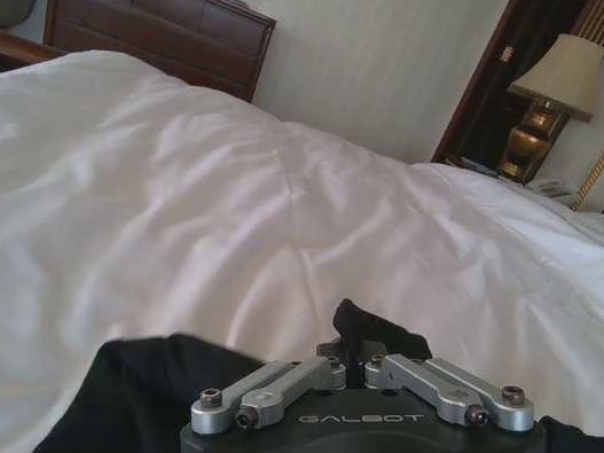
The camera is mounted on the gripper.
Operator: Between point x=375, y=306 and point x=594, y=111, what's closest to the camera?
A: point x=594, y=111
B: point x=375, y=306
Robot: B
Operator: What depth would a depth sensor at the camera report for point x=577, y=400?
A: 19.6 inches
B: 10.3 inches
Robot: A
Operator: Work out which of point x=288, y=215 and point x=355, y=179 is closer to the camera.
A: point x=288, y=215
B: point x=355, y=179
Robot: A
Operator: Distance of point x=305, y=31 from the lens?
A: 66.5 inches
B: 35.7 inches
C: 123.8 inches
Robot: C
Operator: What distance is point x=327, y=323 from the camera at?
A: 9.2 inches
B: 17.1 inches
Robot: B
